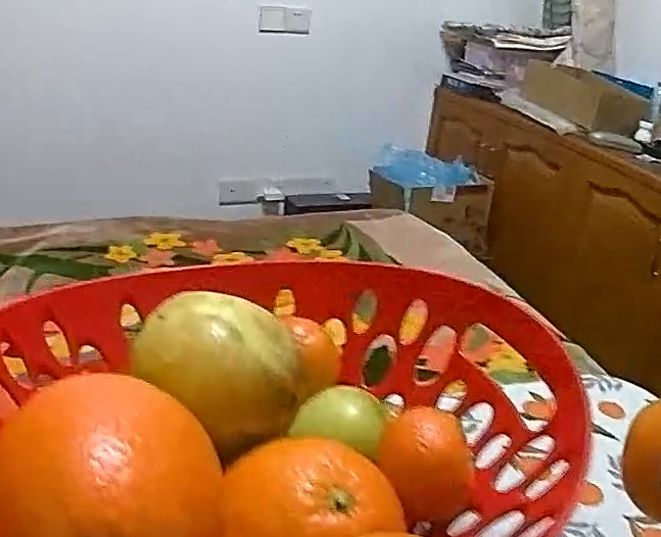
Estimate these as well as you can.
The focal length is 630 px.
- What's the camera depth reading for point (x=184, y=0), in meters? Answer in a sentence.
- Point (x=184, y=0) sits about 1.83m away.
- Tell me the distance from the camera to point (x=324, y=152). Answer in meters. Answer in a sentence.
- The camera is 2.24m from point (x=324, y=152).
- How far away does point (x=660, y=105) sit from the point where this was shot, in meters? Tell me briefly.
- Close to 1.71m.
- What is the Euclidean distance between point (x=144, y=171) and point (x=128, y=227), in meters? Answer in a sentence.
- I'd say 0.80m.
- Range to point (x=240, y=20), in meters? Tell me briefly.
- Around 1.92m.
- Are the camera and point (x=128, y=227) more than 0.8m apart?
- yes
